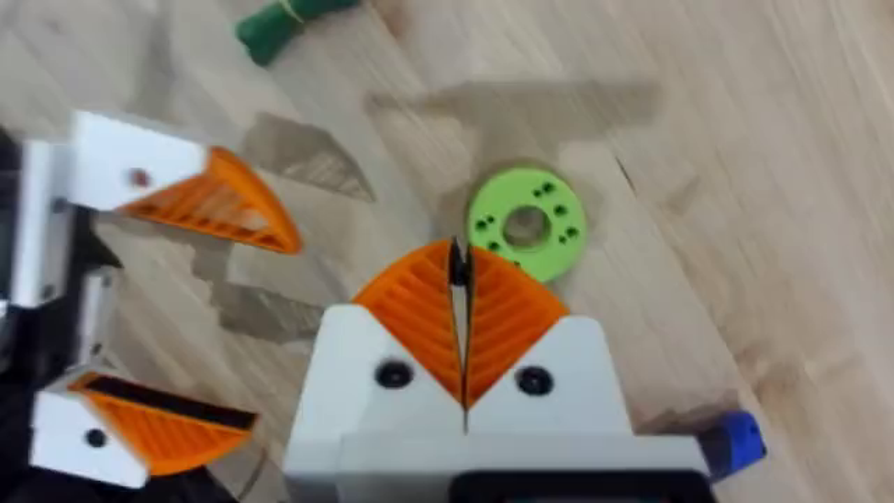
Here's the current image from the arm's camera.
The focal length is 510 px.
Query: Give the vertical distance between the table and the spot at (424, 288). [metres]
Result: 0.255
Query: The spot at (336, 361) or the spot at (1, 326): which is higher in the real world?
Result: spot at (336, 361)
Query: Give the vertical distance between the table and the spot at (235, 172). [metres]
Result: 0.169
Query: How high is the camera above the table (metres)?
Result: 0.394
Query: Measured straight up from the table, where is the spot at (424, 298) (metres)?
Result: 0.259
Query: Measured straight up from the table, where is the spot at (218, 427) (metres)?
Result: 0.176
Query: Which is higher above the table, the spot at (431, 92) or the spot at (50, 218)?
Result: spot at (50, 218)
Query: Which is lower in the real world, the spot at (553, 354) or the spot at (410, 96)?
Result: spot at (410, 96)
